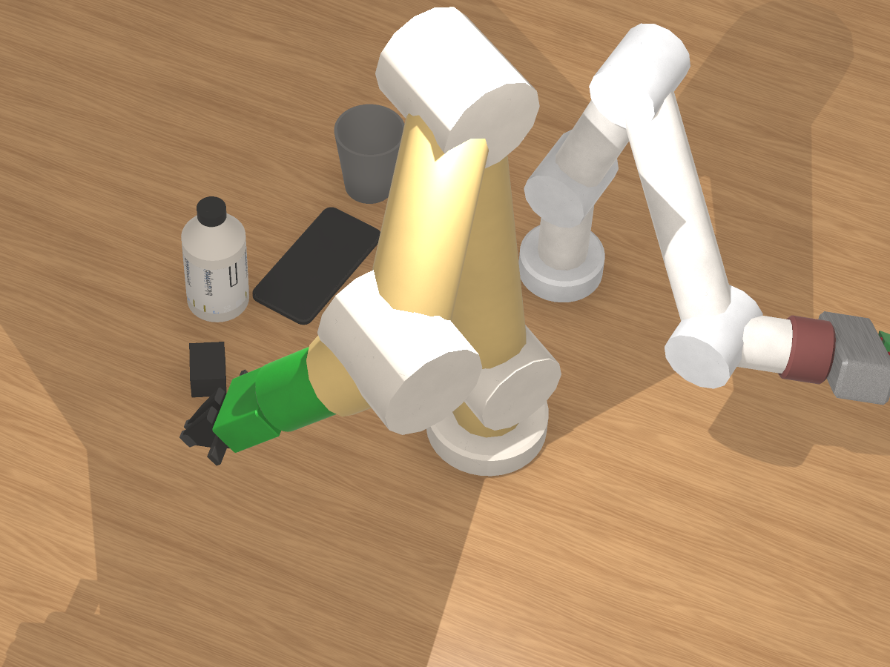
**Question:** farther from camera: the surface at (481, 394) than the cup seen at (368, 150)? (yes/no)
**Answer:** no

**Question:** distance from camera to the phone seen at (317, 265) in centimeters?
**Answer:** 236

**Question:** Say the depth of the bottle seen at (215, 262). Give it in centimeters.
**Answer:** 224

**Question:** How far apart, point to point, are the phone seen at (317, 265) and the block seen at (207, 368) in centimeters?
**Answer:** 19

**Question:** What's the distance to the block seen at (207, 368) from the camera position in centimeters?
**Answer:** 224

**Question:** Estimate the distance from the camera to the surface at (340, 275). Give it in centimeters.
**Answer:** 235

